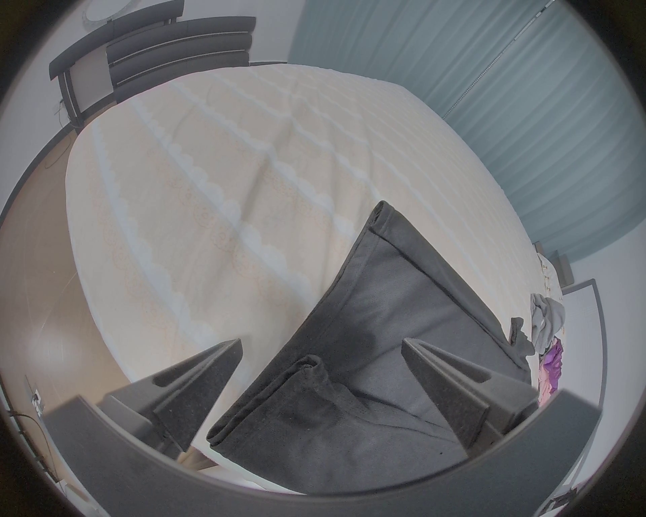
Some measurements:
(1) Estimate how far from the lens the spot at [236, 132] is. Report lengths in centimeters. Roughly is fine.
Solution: 17 centimeters
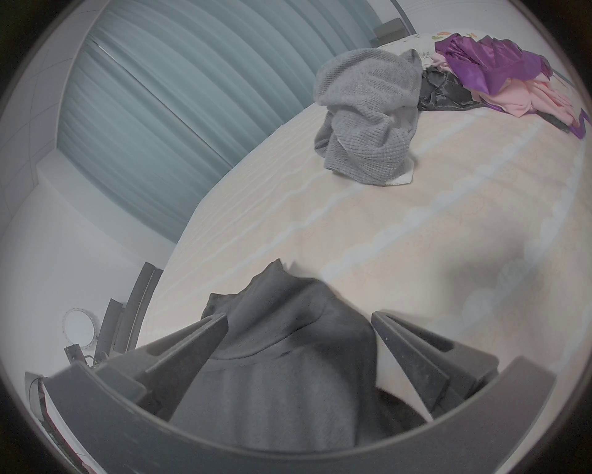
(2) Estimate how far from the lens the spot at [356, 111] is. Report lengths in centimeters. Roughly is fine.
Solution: 13 centimeters
